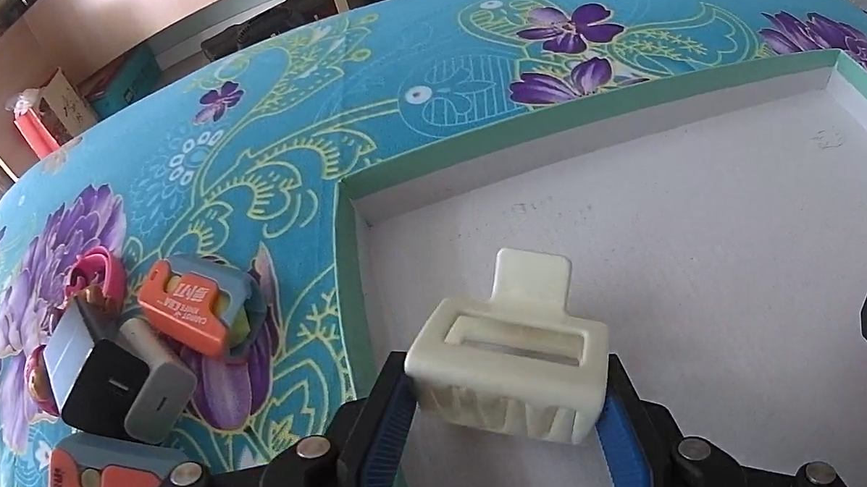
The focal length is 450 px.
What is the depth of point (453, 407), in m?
0.11
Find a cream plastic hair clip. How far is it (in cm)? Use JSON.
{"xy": [508, 364], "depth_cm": 10.6}
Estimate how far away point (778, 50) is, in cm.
23.4
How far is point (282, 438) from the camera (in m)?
0.14
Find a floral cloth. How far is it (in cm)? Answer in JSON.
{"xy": [227, 165], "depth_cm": 22.5}
